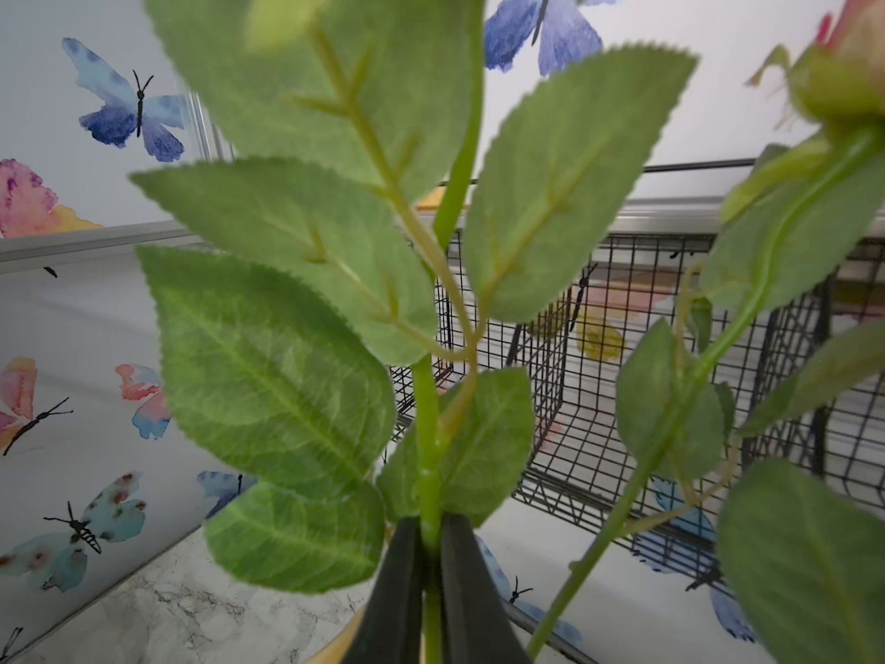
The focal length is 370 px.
In the wrist camera image, pointing straight at the green stem at 827,176 requires the gripper to move up.
I need to move sideways to line up with the green stem at 827,176, and the move is 4.6 inches right.
